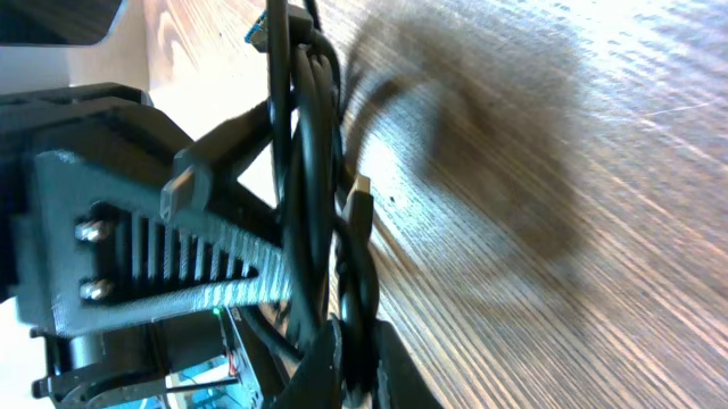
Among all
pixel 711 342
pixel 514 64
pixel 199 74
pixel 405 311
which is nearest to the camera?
pixel 711 342

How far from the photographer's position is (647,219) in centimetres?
9.2

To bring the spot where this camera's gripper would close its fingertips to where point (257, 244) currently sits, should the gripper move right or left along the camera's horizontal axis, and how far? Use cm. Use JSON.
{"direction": "left", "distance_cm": 3.0}

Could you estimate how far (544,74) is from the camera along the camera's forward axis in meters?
0.107

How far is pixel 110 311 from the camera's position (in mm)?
114

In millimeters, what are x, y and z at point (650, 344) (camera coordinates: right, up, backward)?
(77, -37, -97)

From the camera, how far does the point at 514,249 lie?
12.5 cm

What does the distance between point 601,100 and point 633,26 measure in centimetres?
1.8

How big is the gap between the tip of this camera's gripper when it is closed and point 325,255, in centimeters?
2.3

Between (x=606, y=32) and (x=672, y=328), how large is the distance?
77 millimetres

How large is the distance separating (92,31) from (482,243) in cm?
14.4

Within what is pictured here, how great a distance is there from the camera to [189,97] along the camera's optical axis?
0.461 meters

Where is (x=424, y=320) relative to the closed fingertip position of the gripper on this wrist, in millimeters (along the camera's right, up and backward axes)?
(30, -19, -75)

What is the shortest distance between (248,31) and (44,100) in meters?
0.190

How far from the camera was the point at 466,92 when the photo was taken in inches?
5.09

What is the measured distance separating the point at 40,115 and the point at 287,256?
2.99 inches

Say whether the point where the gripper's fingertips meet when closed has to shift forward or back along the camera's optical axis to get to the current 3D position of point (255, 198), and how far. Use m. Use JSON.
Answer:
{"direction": "forward", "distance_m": 0.027}

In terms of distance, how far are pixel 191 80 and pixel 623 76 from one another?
0.451 metres

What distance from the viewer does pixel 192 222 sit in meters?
0.105

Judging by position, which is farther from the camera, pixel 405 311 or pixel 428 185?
pixel 405 311

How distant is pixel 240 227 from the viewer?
0.108 m

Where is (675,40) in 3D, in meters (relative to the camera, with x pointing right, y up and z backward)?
(0.071, 0.037, -0.083)

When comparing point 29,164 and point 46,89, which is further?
point 46,89

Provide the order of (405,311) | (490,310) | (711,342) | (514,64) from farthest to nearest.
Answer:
(405,311), (490,310), (514,64), (711,342)

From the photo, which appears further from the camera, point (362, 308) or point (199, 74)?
point (199, 74)

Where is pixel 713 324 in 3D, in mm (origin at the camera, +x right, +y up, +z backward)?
(83, -28, -86)

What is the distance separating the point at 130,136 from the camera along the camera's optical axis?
0.114 metres
